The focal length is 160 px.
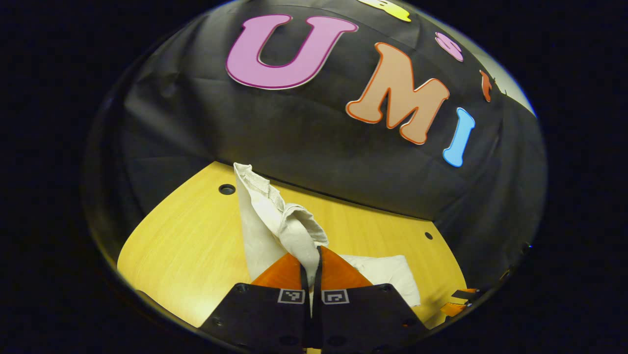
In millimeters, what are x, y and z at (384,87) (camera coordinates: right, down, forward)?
(185, -276, 312)

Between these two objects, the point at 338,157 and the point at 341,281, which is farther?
the point at 338,157

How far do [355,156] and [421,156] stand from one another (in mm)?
242

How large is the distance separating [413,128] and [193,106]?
0.673 m

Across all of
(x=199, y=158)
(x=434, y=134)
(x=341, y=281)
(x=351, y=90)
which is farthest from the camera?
(x=199, y=158)

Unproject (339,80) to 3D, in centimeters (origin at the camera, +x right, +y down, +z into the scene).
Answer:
(6.1, -27.6, 31.0)

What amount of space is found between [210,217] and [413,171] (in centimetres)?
64.7

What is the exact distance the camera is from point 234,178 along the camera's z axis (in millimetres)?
483

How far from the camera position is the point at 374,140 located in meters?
0.419

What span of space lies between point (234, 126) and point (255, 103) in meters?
0.099

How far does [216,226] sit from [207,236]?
0.039 metres

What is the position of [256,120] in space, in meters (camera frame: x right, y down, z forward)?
(-0.157, -0.183, 0.377)

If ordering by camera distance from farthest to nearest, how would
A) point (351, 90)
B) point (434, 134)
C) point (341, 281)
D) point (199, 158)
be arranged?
1. point (199, 158)
2. point (434, 134)
3. point (351, 90)
4. point (341, 281)

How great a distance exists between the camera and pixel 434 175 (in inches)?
19.02

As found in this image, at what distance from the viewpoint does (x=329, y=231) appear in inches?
16.36

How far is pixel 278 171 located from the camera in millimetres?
498

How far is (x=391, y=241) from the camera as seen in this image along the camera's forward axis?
1.461 ft

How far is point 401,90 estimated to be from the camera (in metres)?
0.312

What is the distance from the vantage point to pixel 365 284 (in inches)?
2.89

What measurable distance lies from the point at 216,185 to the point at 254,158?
6.26 inches

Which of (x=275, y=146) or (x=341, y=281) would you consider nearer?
(x=341, y=281)

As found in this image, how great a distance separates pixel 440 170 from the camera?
1.534 ft

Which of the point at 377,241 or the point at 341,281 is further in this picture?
the point at 377,241
